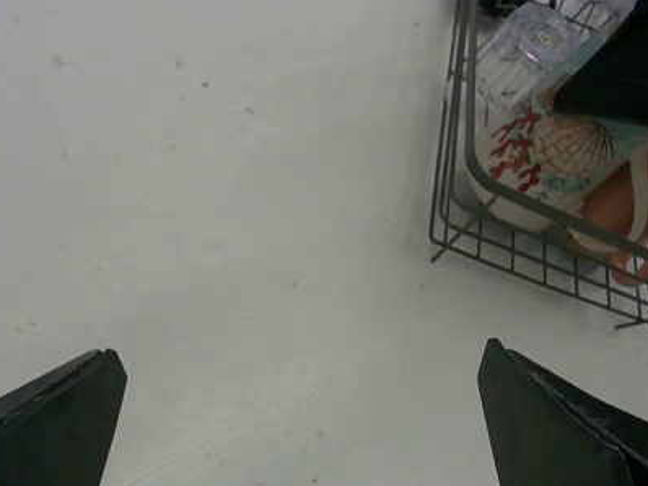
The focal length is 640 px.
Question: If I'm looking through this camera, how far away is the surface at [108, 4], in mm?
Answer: ~521 mm

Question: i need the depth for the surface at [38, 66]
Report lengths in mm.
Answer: ~468 mm

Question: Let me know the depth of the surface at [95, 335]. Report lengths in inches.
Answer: ~15.0 in

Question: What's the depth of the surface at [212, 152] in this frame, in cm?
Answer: ~48.0 cm

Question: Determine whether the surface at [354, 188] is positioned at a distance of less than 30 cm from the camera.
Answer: no

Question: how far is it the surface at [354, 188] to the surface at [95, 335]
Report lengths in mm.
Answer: ~228 mm

